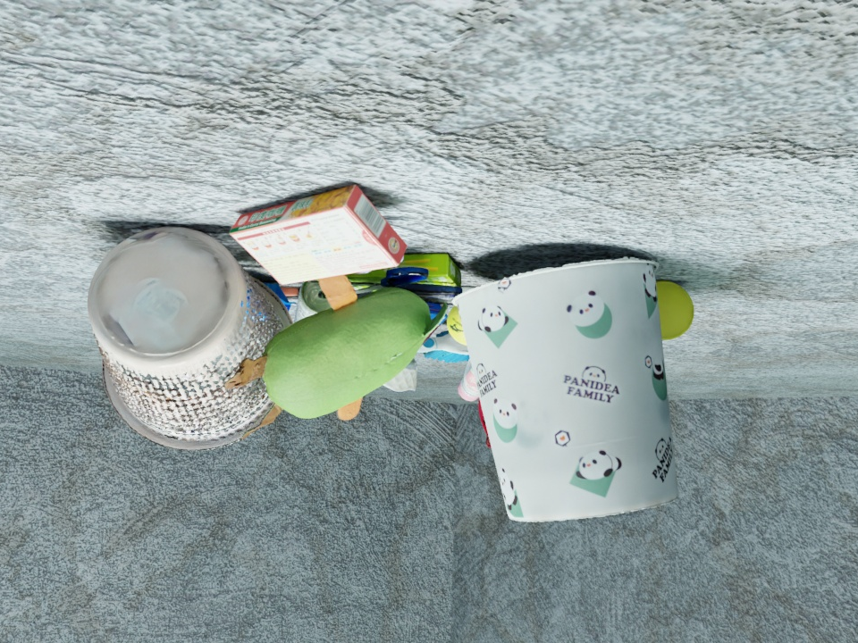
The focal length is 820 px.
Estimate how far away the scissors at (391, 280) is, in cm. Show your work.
Edges: (301, 286), (460, 286)
True span parallel to the image plane ≈ 17.6 cm
Span in the image = 460 - 301 = 159 px
Distance = focal length * true span / span in the image = 820 * 17.6 / 159 = 90.8 cm
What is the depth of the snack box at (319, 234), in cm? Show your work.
Edges: (231, 227), (405, 249)
True span parallel to the image plane ≈ 15.6 cm
Span in the image = sqrt((405 - 231)^2 + (249 - 227)^2) = 175 px
Distance = focal length * true span / span in the image = 820 * 15.6 / 175 = 73.1 cm
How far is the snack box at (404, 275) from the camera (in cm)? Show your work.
Edges: (348, 276), (460, 279)
True span parallel to the image plane ≈ 12.9 cm
Span in the image = sqrt((460 - 348)^2 + (279 - 276)^2) = 112 px
Distance = focal length * true span / span in the image = 820 * 12.9 / 112 = 94.4 cm
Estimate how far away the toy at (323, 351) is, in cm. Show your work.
Edges: (272, 402), (445, 310)
True span parallel to the image plane ≈ 20.6 cm
Span in the image = sqrt((445 - 272)^2 + (402 - 310)^2) = 196 px
Distance = focal length * true span / span in the image = 820 * 20.6 / 196 = 86.2 cm
